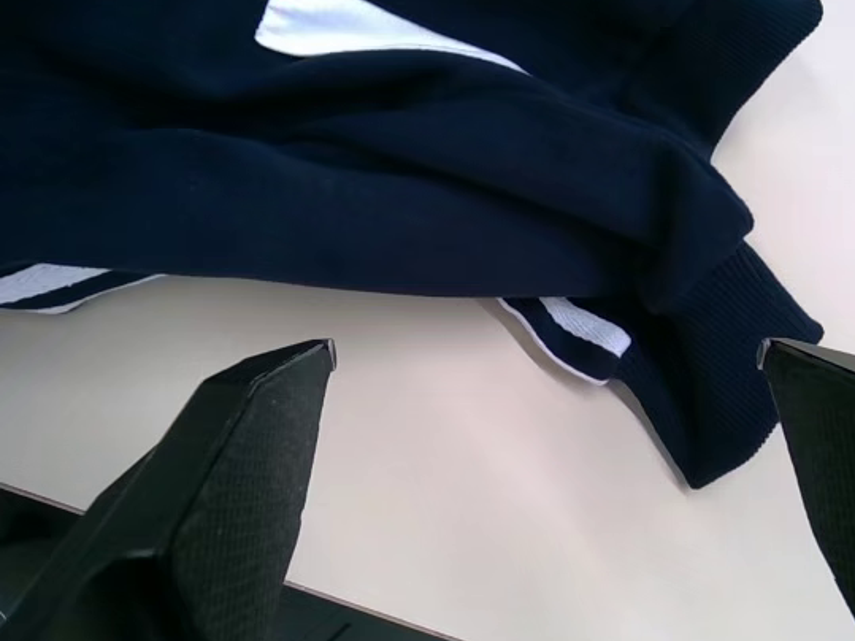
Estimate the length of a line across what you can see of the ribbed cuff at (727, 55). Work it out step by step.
Real size ≈ 3.4 cm
Edges: (679, 18), (761, 81)
Apparent size = sqrt((761 - 679)^2 + (81 - 18)^2) = 103 px
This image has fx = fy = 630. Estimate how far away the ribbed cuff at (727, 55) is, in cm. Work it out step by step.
Distance from the camera = focal length * real size / apparent size = 630 * 3.4 / 103 = 20.8 cm
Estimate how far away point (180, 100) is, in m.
0.163
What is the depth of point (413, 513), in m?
0.181
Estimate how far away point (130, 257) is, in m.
0.142
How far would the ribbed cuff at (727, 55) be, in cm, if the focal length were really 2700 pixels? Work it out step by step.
Distance from the camera = focal length * real size / apparent size = 2700 * 3.4 / 103 = 89.1 cm
